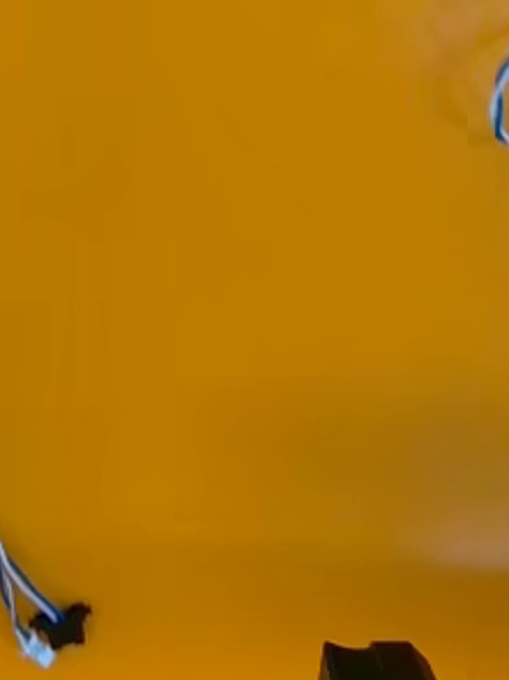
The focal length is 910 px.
What's the depth of the point at 155,137 in this frame (inches)? Tell me briefly.
It's roughly 7.6 in from the lens.

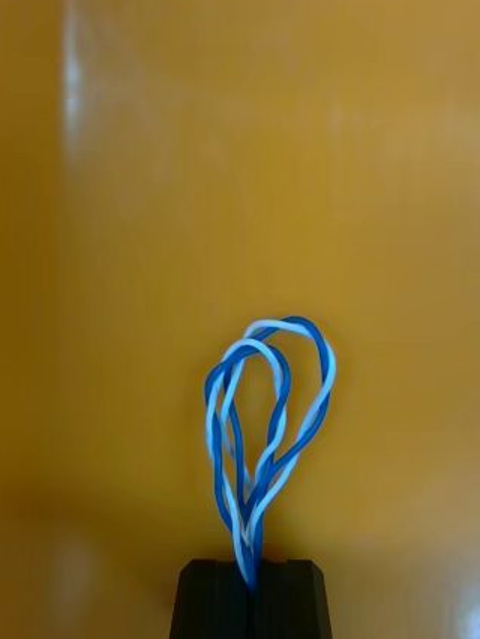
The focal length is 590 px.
What's the depth of the point at 312,530 in this frame (inches)? Tell me briefly.
It's roughly 4.0 in from the lens.

